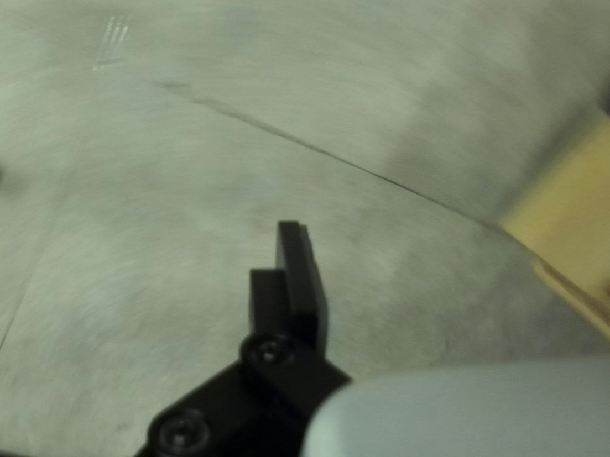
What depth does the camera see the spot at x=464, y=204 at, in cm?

Close to 41.6 cm.

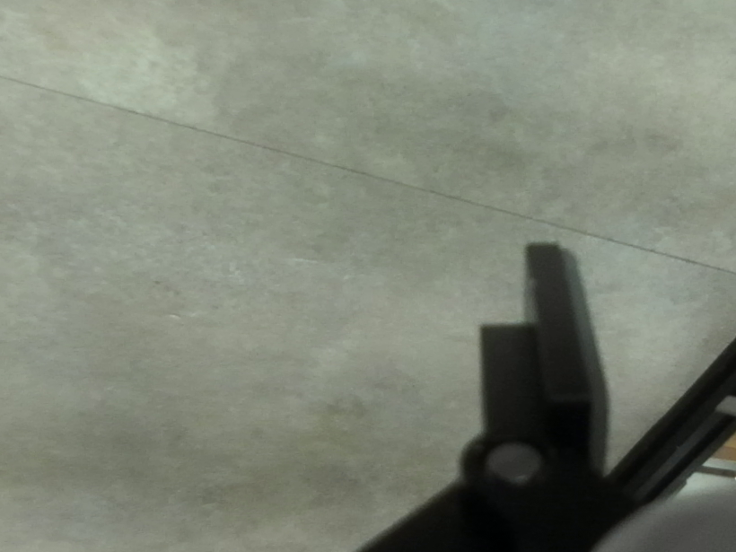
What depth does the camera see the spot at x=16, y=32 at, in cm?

Close to 28.0 cm.

